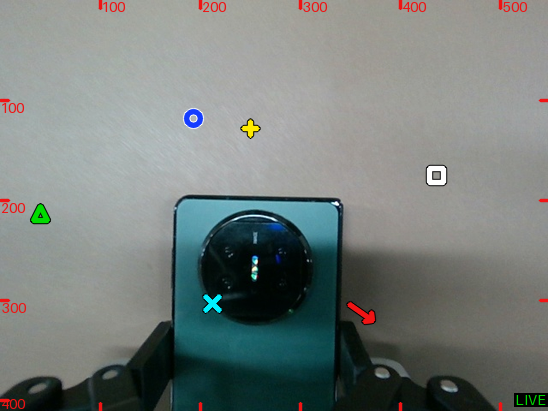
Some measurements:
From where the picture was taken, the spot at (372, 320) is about fifteen centimetres away.
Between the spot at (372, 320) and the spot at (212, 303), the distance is seven centimetres.
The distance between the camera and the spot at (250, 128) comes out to fifteen centimetres.
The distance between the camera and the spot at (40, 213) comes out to fifteen centimetres.
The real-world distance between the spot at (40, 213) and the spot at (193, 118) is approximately eight centimetres.
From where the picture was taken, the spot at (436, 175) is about fifteen centimetres away.
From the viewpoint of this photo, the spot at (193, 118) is fifteen centimetres away.
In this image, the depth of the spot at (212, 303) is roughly thirteen centimetres.
